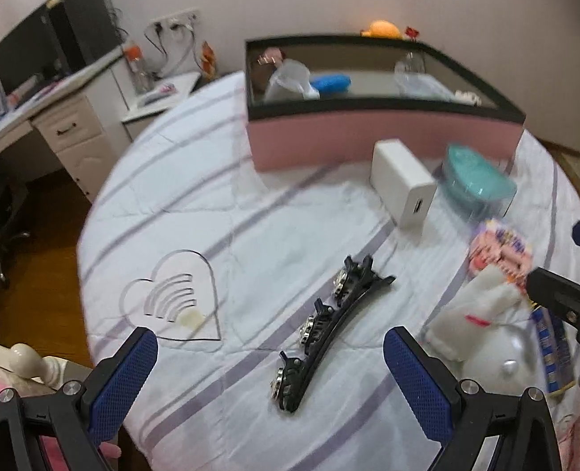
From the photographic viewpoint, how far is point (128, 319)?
141 millimetres

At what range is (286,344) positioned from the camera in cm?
13.2

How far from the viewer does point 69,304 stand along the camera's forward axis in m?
0.915

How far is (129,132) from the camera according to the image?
988 millimetres

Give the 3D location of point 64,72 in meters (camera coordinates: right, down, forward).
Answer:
(-0.934, -0.727, 0.702)

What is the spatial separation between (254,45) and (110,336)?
38.3 cm

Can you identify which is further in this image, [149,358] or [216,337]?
[216,337]

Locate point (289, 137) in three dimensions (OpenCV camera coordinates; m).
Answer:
(0.000, -0.073, 0.195)

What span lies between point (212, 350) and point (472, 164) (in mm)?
224

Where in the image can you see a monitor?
[24, 53]

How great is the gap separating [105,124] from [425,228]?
1121 mm

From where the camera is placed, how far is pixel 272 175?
0.690ft

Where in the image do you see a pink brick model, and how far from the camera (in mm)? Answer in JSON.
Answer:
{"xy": [499, 252], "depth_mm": 137}

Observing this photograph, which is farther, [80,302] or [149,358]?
[80,302]

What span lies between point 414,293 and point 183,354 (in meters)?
0.135

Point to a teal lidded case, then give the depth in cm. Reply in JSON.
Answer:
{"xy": [480, 179], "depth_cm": 16.6}

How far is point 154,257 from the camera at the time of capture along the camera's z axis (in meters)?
0.167

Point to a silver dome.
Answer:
[500,362]

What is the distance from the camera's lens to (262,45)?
0.318m

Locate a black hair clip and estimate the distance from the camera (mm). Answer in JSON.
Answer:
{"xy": [330, 315], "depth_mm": 133}

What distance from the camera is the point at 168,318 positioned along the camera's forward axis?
0.142 meters

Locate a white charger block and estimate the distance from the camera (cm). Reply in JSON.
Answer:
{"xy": [403, 181], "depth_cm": 15.8}

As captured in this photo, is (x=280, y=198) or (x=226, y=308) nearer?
(x=226, y=308)
